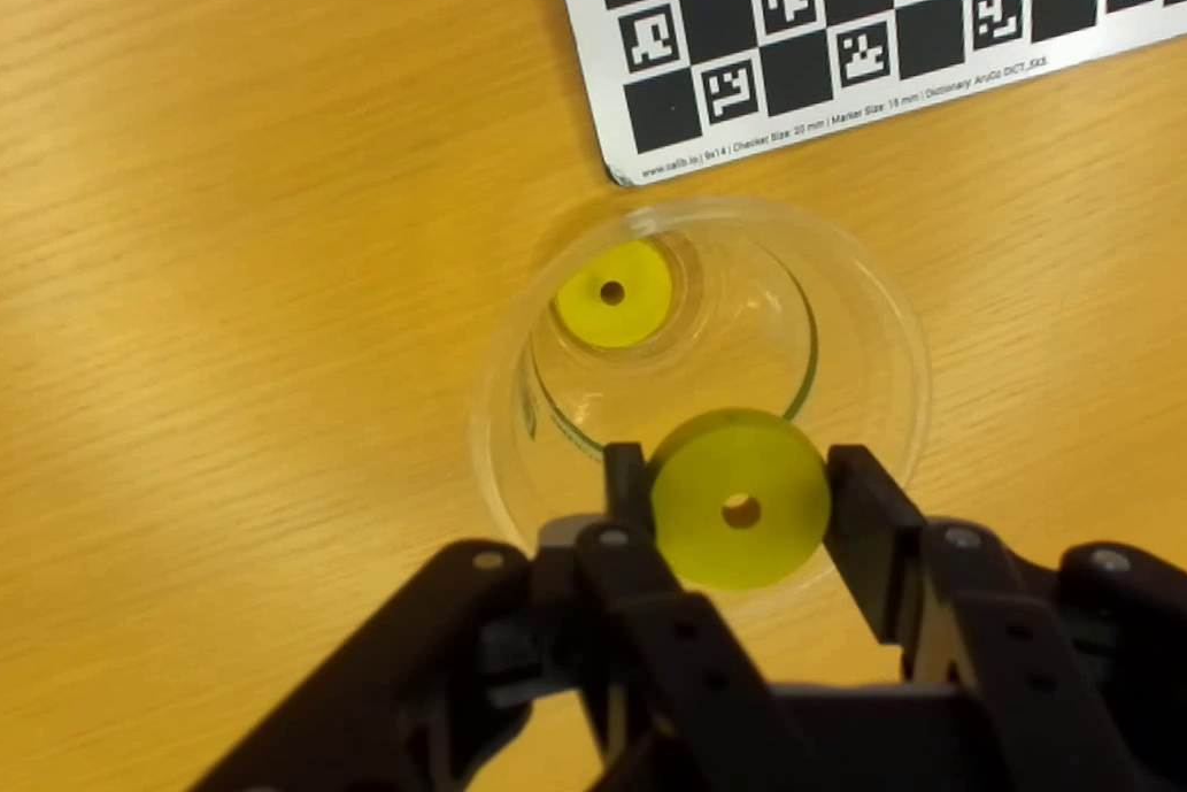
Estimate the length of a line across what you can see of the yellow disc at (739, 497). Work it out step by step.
Real span ≈ 3.7 cm
Endpoints: (726, 408), (753, 588)
Span in the image = √((753 − 726)² + (588 − 408)²) = 182 px
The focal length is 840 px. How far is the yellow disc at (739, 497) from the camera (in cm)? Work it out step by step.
Distance from the camera = focal length × real span ÷ span in the image = 840 × 3.7 ÷ 182 = 17.1 cm
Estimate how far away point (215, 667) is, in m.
0.312
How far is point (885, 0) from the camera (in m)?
0.238
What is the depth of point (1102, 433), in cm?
31.3
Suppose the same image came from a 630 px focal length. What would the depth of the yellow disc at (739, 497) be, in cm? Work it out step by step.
Distance from the camera = focal length × real span ÷ span in the image = 630 × 3.7 ÷ 182 = 12.8 cm
